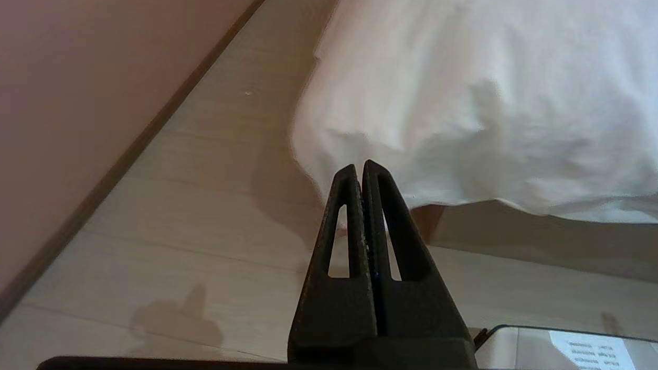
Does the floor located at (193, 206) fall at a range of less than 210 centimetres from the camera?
Yes
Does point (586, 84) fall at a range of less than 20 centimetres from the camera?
No
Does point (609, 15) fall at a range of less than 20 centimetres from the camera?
No
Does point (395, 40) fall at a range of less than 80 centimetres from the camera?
Yes
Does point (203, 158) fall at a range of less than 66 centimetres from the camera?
No
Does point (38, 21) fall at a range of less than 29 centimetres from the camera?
No
